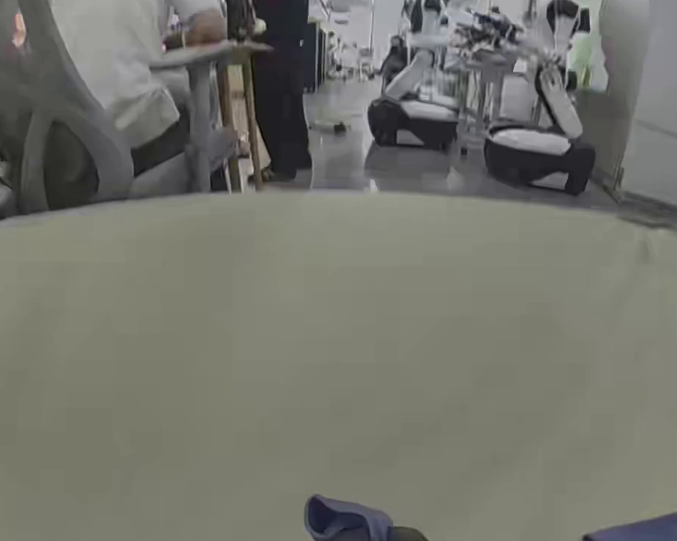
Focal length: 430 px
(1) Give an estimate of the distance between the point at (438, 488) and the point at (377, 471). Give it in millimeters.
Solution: ~37 mm
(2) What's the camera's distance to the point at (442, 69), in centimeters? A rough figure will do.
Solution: ~332 cm
